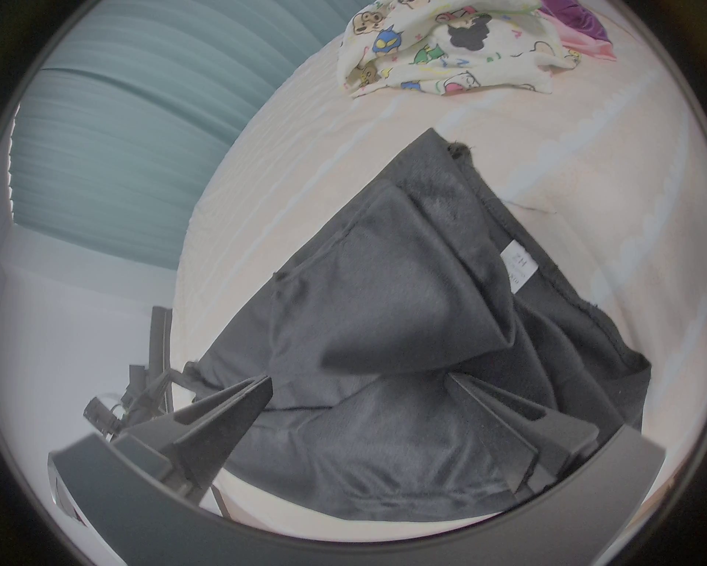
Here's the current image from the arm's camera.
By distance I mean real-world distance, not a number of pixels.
Q1. How far does pixel column 368, row 335 sit from pixel column 484, row 128?
A1. 16.8 cm

Q2. From the camera's point of view, how much farther is pixel column 484, row 128 than pixel column 431, row 439?
A2. 2.0 cm

Q3. what depth is pixel column 372, row 452 at
A3. 9.2 cm

Q4. Between pixel column 331, row 229 and pixel column 434, row 350, which is at greater depth?
A4. Pixel column 331, row 229

Q5. I need to know if pixel column 459, row 119 is closer than 8.4 cm to the camera.
A5. No

Q6. Distance of pixel column 368, row 335 from the lens?
A6. 10.9 cm

Q7. What's the distance between pixel column 459, row 119 and pixel column 372, row 452?
A7. 24.5 cm

